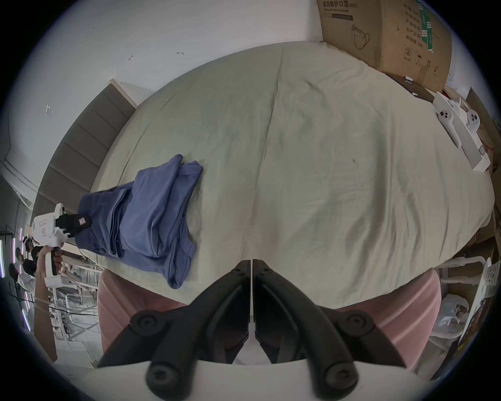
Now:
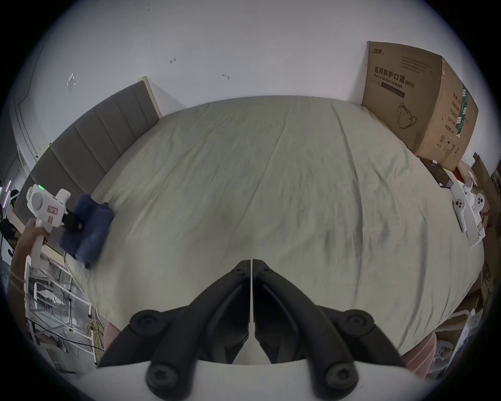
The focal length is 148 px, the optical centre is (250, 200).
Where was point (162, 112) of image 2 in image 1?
[136, 102]
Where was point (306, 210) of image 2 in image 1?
[218, 128]
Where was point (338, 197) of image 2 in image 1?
[250, 110]
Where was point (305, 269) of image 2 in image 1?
[206, 171]
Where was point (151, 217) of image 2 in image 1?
[125, 176]
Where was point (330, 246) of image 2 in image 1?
[231, 149]
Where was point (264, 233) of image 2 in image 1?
[183, 154]
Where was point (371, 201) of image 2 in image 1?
[292, 104]
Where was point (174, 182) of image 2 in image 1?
[139, 148]
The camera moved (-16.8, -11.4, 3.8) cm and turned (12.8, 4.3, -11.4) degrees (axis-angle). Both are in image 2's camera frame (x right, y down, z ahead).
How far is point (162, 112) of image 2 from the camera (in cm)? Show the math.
In image 1: (136, 102)
Lens distortion: too large to triangulate
Estimated depth ≈ 90.9 cm
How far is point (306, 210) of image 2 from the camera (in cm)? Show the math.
In image 1: (218, 128)
Lens distortion: too large to triangulate
Estimated depth ≈ 26.1 cm
